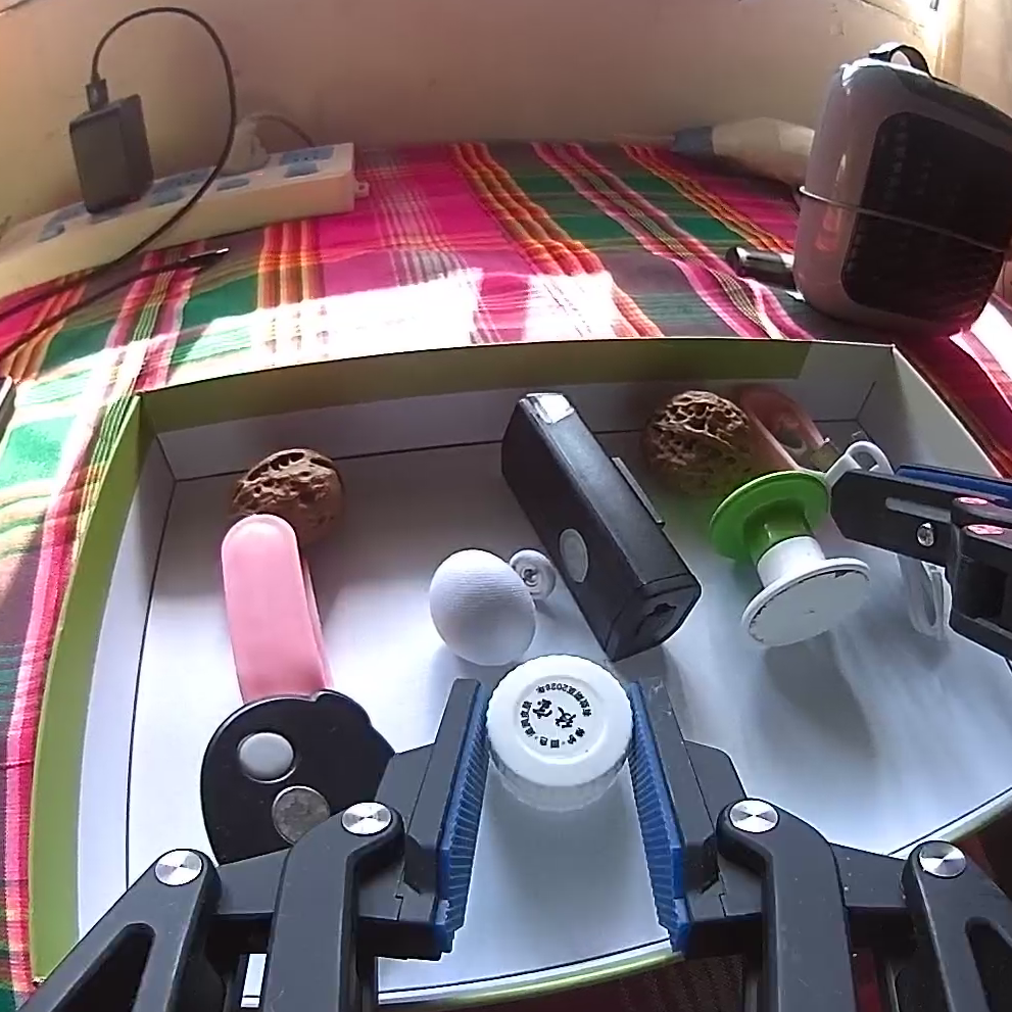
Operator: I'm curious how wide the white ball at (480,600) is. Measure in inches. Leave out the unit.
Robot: 0.9
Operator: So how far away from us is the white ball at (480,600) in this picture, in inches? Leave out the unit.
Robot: 5.0
